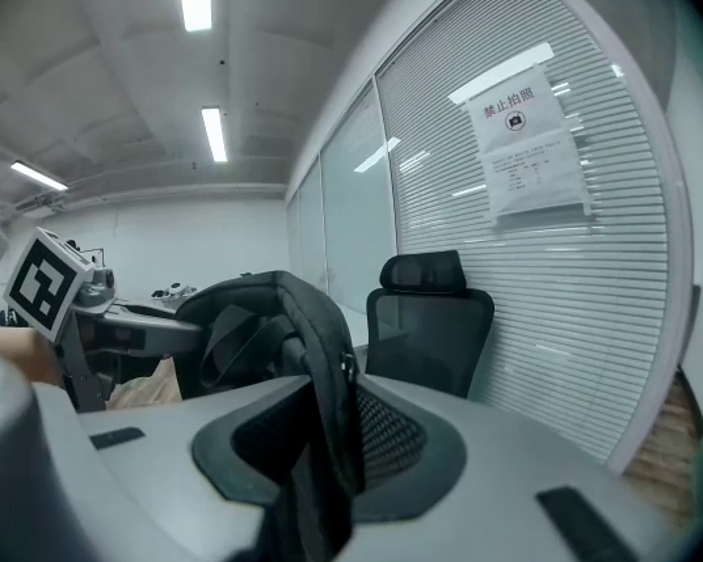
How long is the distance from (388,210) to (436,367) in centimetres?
82.1

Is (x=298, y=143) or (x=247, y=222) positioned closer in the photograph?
(x=298, y=143)

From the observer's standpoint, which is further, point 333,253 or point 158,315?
point 333,253

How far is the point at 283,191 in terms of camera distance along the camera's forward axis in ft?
11.987

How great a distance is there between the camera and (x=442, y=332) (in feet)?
2.231

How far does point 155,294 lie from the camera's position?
8.231 ft

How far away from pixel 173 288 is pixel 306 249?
2.459m

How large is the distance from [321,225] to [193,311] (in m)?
1.963

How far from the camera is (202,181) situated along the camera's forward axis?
2790 millimetres

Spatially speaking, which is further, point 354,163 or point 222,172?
point 222,172

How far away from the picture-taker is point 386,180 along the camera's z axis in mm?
1056

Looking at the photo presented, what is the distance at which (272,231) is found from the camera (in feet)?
12.159

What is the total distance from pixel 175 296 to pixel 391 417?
383.7 cm

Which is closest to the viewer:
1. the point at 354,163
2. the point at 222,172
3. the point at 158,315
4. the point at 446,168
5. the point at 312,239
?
the point at 158,315

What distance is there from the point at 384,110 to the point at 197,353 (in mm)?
1379

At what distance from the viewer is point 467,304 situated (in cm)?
63.9

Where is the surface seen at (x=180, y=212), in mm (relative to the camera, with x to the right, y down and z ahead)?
(-3258, -1337, 2894)

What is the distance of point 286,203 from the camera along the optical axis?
3.677 metres

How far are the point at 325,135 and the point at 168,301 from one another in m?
3.425

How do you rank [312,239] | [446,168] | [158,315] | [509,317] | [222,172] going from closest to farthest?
[158,315] → [509,317] → [446,168] → [312,239] → [222,172]

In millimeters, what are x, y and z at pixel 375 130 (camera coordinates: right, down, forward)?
(168, -931, 1057)

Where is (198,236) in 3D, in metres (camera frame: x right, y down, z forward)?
(-2.894, -0.866, 3.093)

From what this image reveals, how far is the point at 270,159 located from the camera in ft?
9.926
